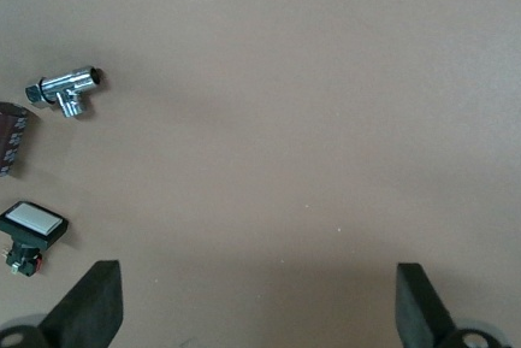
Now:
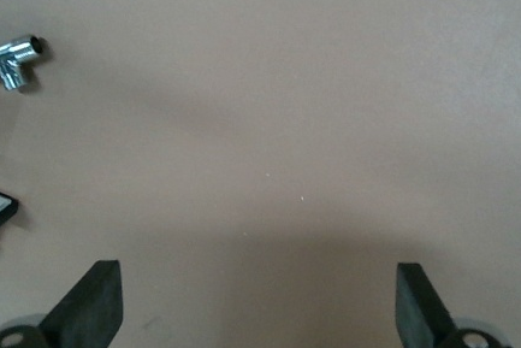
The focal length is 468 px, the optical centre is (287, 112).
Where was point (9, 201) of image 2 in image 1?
[60, 221]
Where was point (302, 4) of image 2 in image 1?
[347, 45]
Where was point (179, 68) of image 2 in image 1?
[228, 101]
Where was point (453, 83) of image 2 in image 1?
[489, 125]
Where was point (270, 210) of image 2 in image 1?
[307, 239]
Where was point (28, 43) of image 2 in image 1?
[87, 74]
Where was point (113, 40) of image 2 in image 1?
[166, 73]
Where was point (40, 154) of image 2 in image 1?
[91, 177]
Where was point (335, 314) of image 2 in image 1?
[366, 343]
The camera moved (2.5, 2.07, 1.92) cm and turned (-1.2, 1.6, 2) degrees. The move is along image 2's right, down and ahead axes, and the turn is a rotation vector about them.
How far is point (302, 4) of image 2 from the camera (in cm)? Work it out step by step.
Same point in image 1: (347, 45)
Lens distortion: small
Without the rotation = (347, 45) rotated by (1.2, -1.6, -2) degrees = (331, 33)
Shift in x = 331 - 302 = 29 px
Pixels from centre = 331 - 287 = 44 px
Depth = (focal length × move right - pixels from centre × move ahead) / shift = (468 × 2.5 - 44 × 1.92) / 29 = (1170 - 84.48) / 29 = 1085.52 / 29 = 37.4 cm
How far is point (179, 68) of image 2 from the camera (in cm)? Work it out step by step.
Same point in image 1: (228, 101)
Lens distortion: small
Without the rotation = (228, 101) rotated by (1.2, -1.6, -2) degrees = (214, 93)
Shift in x = 214 - 179 = 35 px
Pixels from centre = 214 - 287 = -73 px
Depth = (focal length × move right - pixels from centre × move ahead) / shift = (468 × 2.5 - (-73) × 1.92) / 35 = (1170 - (-140.16)) / 35 = 1310.16 / 35 = 37.4 cm
